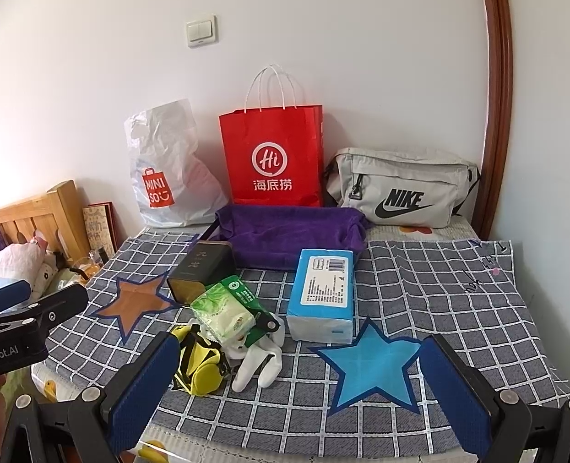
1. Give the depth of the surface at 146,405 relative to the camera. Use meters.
That's 0.073 m.
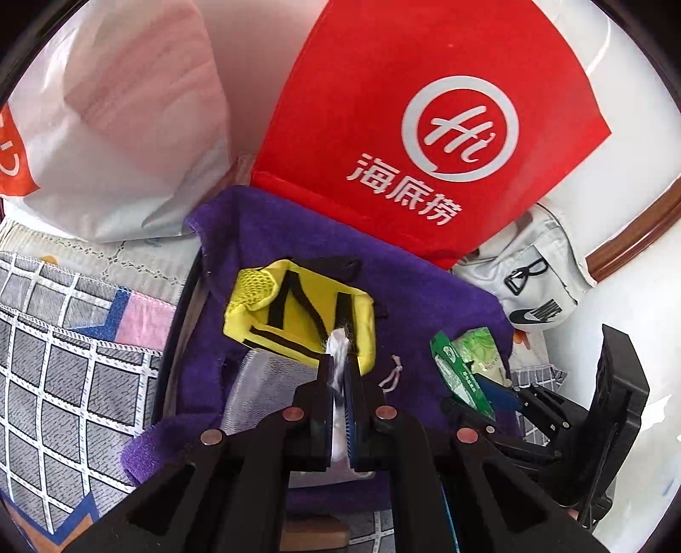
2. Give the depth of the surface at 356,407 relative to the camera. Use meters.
That's 0.082 m.
